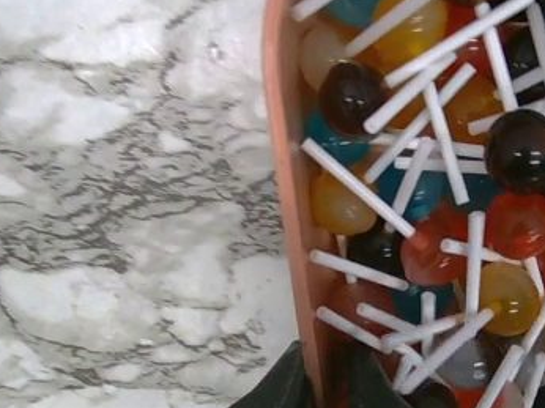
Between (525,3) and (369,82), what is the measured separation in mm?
35

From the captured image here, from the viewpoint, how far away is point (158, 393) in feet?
0.544

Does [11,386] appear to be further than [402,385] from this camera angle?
Yes

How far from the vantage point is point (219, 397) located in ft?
0.538

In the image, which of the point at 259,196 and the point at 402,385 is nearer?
the point at 402,385

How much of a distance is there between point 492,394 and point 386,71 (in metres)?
0.070

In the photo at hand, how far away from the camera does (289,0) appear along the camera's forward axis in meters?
0.112

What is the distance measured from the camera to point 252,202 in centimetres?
15.1

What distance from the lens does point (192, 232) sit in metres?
0.154

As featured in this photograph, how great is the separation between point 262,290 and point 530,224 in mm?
69

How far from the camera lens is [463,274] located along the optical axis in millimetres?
122

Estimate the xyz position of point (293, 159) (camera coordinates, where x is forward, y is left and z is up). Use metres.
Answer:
(0.116, -0.004, 0.008)

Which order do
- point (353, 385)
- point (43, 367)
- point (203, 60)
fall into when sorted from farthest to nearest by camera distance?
1. point (43, 367)
2. point (203, 60)
3. point (353, 385)

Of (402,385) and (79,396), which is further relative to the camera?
(79,396)

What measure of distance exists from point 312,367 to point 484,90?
6.5 cm

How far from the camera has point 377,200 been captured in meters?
0.122

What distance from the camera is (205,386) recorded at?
164 millimetres

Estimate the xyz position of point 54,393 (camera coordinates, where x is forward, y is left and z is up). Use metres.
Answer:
(0.169, 0.058, -0.051)

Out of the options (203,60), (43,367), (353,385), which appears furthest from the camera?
(43,367)

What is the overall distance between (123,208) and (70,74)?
3.2cm

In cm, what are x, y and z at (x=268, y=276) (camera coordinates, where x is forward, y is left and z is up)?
(15.4, 0.1, -1.8)

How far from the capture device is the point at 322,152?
121mm
